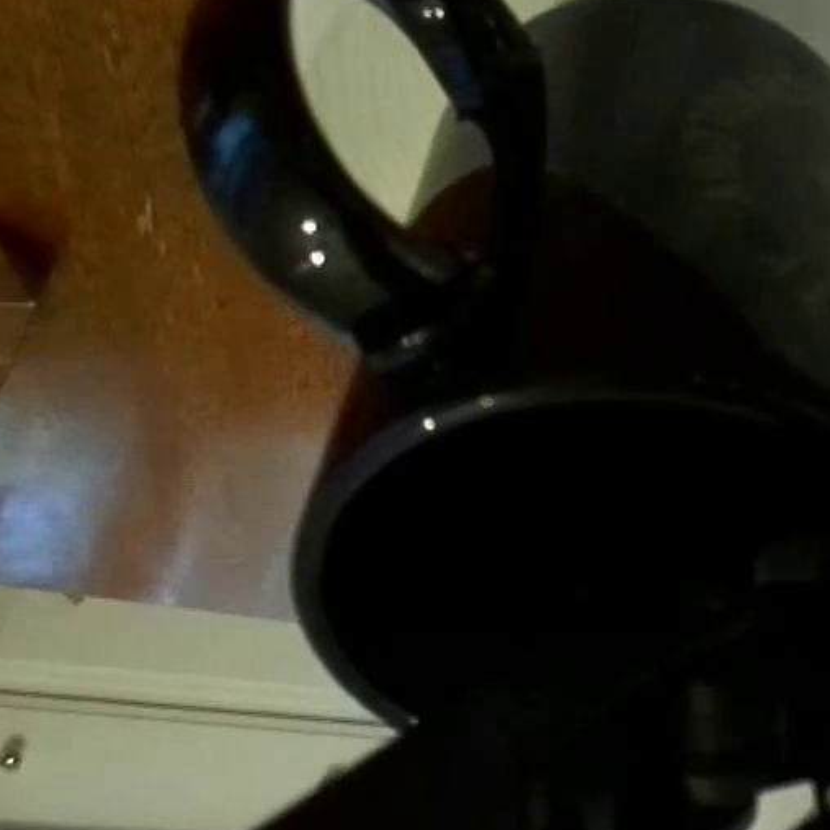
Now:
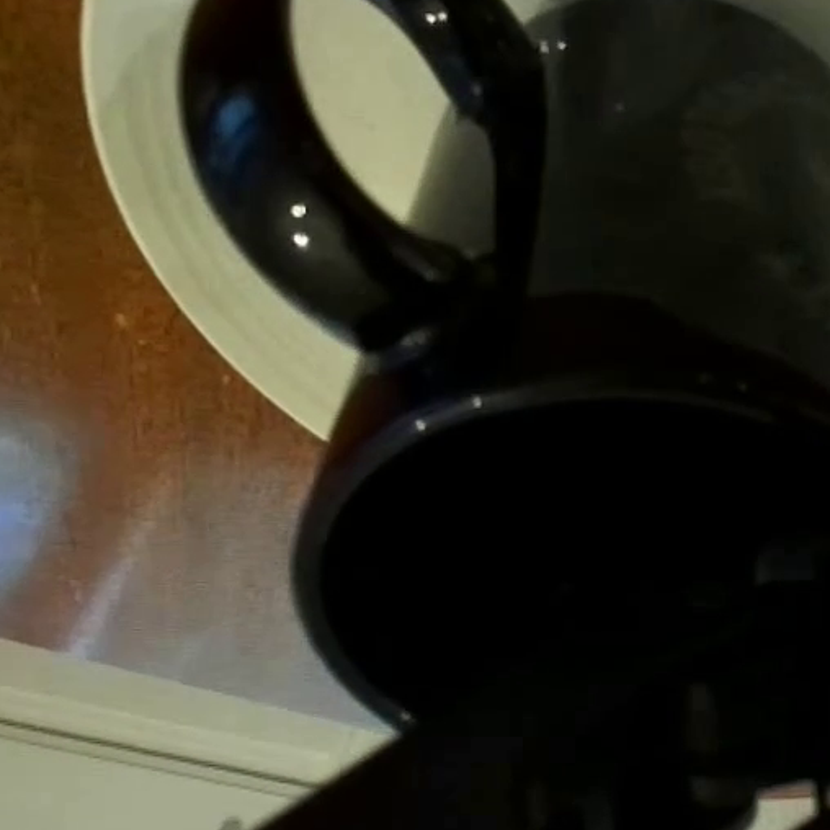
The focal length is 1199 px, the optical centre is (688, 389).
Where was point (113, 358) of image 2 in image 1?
[270, 326]
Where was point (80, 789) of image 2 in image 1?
[187, 755]
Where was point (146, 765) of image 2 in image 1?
[245, 725]
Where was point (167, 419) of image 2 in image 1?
[321, 377]
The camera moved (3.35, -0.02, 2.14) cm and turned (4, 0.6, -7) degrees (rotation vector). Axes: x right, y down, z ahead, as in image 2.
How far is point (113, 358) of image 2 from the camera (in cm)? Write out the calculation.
In image 1: (270, 326)
Lens distortion: small
With the camera's turn undone = (270, 326) rotated by (-4, -0.6, 7) degrees = (263, 358)
Parallax in x = 263 - 113 = 150 px
Pixels from centre = 263 - 688 = -425 px
Depth = (focal length * move right - pixels from centre * move ahead) / parallax = (1199 * 3.35 - (-425) * 2.14) / 150 = (4016.65 - (-909.5)) / 150 = 4926.15 / 150 = 32.8 cm
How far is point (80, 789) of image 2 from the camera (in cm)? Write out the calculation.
In image 1: (187, 755)
Lens distortion: small
With the camera's turn undone = (187, 755) rotated by (-4, -0.6, 7) degrees = (113, 783)
Parallax in x = 113 - 80 = 33 px
Pixels from centre = 113 - 688 = -575 px
Depth = (focal length * move right - pixels from centre * move ahead) / parallax = (1199 * 3.35 - (-575) * 2.14) / 33 = (4016.65 - (-1230.5)) / 33 = 5247.15 / 33 = 159.0 cm
